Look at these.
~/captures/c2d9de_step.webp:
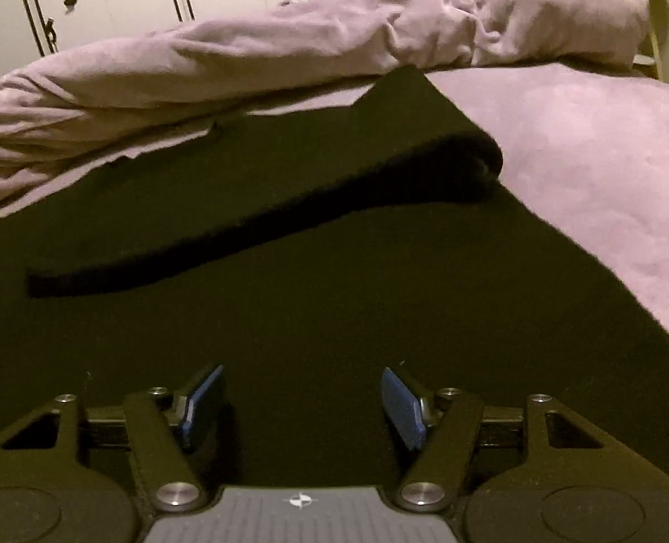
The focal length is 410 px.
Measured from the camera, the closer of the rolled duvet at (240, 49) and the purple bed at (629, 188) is the purple bed.
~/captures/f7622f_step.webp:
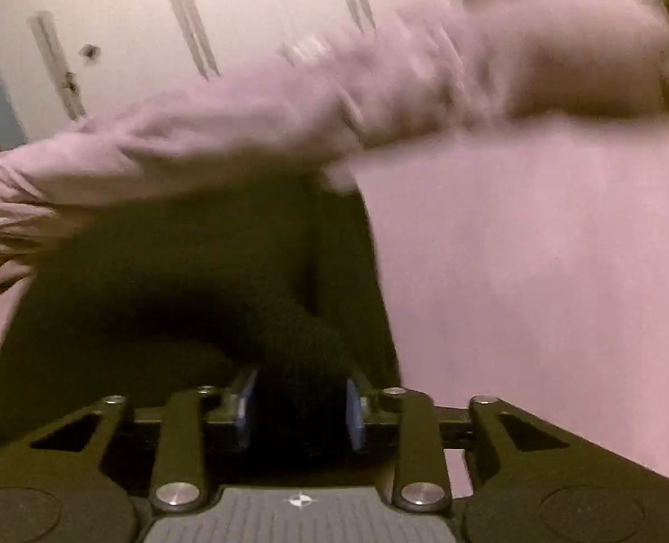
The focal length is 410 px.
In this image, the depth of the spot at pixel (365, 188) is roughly 428 millimetres.
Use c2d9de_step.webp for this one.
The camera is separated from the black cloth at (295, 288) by 220 millimetres.
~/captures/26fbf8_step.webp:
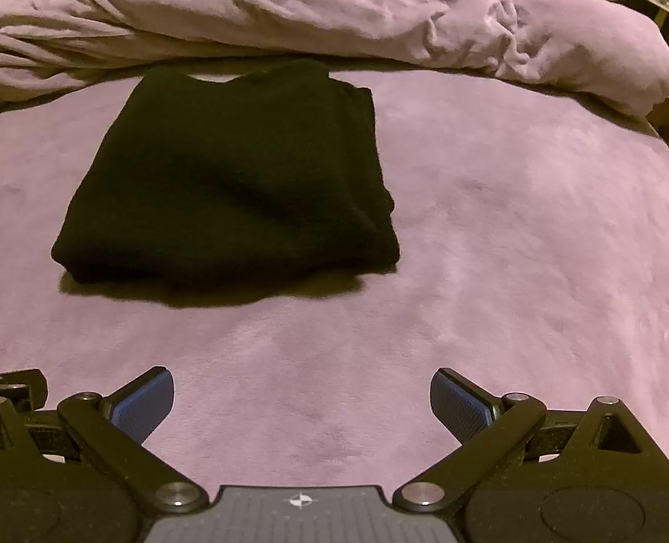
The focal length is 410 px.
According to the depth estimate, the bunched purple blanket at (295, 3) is 523 millimetres from the camera.
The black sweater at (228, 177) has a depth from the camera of 297 millimetres.
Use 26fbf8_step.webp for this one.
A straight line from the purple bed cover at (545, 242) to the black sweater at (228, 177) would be 288 millimetres long.
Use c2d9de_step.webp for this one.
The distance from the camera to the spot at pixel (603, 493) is 50 millimetres.
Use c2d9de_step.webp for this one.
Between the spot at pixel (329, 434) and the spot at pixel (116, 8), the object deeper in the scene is the spot at pixel (116, 8).
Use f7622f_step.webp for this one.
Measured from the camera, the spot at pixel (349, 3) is 1694 millimetres away.
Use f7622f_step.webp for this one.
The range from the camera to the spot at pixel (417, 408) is 88 millimetres.
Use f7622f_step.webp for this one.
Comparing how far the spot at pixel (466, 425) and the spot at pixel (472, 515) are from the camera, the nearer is the spot at pixel (472, 515).
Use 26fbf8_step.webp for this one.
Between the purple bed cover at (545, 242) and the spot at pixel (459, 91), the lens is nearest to the purple bed cover at (545, 242).
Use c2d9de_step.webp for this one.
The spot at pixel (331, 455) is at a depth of 141 millimetres.
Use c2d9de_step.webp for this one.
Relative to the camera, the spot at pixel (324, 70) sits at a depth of 536 millimetres.
